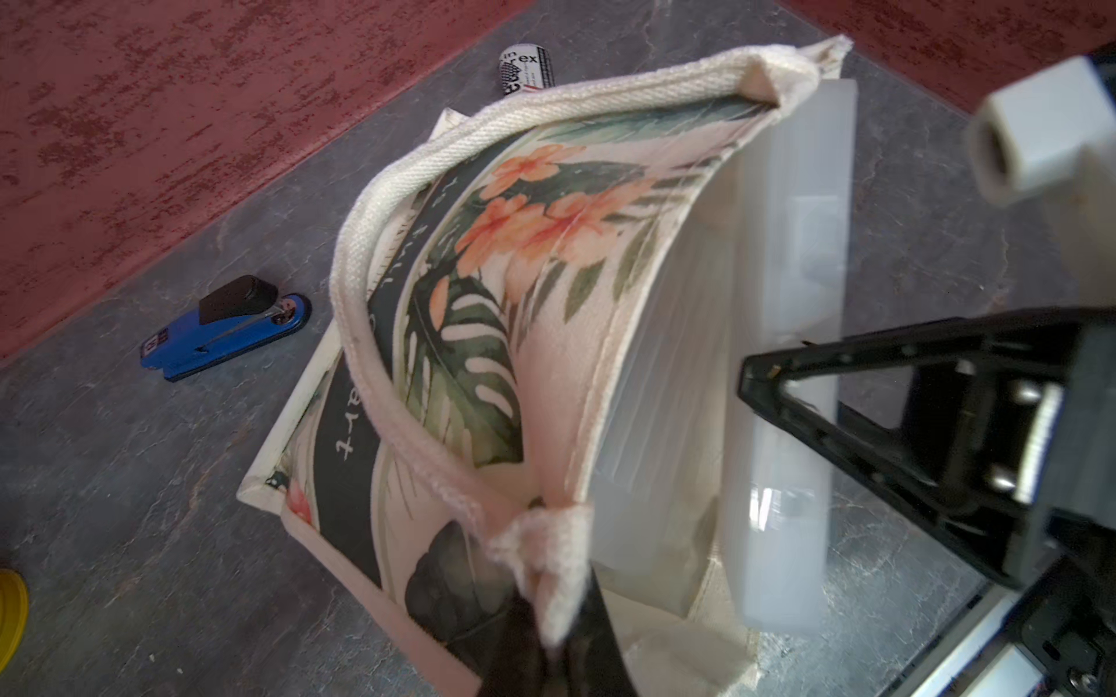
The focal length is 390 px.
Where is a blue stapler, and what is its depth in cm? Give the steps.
Location: (242, 315)
Opposite edges: (209, 294), (234, 356)
Apparent span = sqrt((234 - 209)**2 + (356 - 294)**2) = 67 px
Physical span ~ 6.4 cm
Depth = focal length * physical span / apparent span = 390 * 6.4 / 67 = 37.3 cm
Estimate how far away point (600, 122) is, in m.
0.153
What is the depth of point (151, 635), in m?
0.326
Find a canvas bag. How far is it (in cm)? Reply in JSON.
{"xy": [532, 214], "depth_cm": 13.2}
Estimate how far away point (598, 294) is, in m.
0.090
